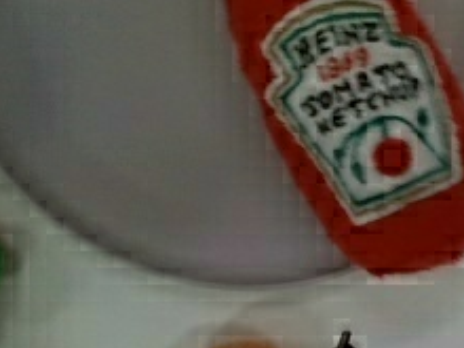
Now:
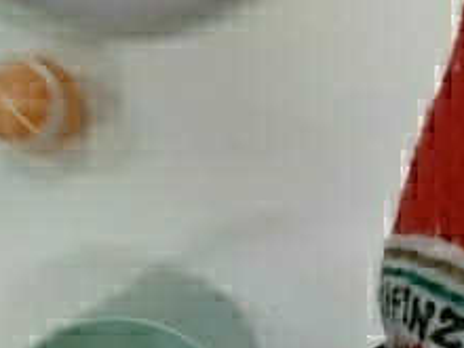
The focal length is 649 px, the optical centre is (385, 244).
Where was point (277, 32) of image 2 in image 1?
out of view
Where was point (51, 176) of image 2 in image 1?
out of view
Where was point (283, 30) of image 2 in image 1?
out of view
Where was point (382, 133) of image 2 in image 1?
out of view
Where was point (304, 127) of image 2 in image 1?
out of view
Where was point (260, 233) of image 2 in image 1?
out of view
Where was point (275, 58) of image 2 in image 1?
out of view
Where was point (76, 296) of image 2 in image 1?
out of view
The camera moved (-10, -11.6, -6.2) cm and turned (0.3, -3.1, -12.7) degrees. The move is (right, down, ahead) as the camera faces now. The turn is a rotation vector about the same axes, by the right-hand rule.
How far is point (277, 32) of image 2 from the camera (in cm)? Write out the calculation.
In image 1: out of view, so can't triangulate
Estimated depth ≈ 37.4 cm
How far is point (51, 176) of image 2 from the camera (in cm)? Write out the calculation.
In image 1: out of view, so can't triangulate
Estimated depth ≈ 36.2 cm
